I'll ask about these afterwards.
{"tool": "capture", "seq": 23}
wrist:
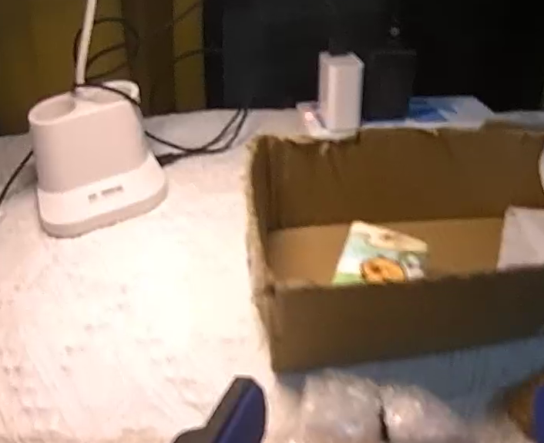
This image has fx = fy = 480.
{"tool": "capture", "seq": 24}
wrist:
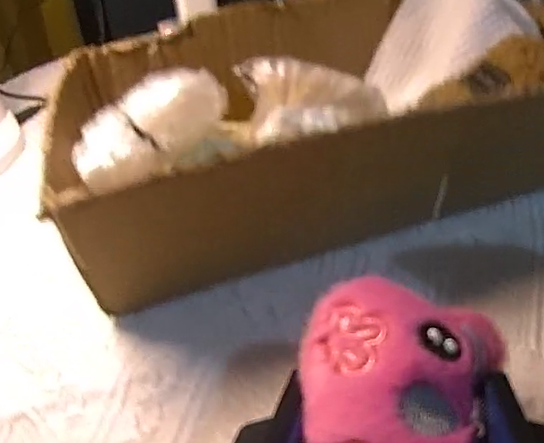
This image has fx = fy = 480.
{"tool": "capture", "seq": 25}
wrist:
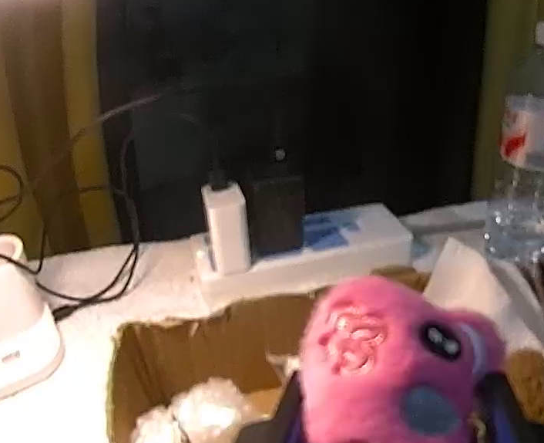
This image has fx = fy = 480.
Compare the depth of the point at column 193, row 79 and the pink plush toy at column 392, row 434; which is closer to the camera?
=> Between the pink plush toy at column 392, row 434 and the point at column 193, row 79, the nearer to the camera turns out to be the pink plush toy at column 392, row 434.
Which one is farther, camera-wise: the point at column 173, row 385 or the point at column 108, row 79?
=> Out of the point at column 173, row 385 and the point at column 108, row 79, the one further from the camera is the point at column 108, row 79.
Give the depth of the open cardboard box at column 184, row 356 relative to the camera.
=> The picture puts the open cardboard box at column 184, row 356 at a depth of 10.5 in.
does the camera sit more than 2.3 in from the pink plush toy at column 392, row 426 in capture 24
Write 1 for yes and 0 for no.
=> 1
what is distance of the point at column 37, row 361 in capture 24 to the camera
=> From where the picture was taken, the point at column 37, row 361 in capture 24 is about 6.9 in away.
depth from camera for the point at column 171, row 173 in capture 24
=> The camera sees the point at column 171, row 173 in capture 24 at a depth of 5.4 in.
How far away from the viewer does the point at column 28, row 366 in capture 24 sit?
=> The point at column 28, row 366 in capture 24 is at a depth of 6.8 in.
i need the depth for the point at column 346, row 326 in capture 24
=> The range from the camera to the point at column 346, row 326 in capture 24 is 4.2 in.
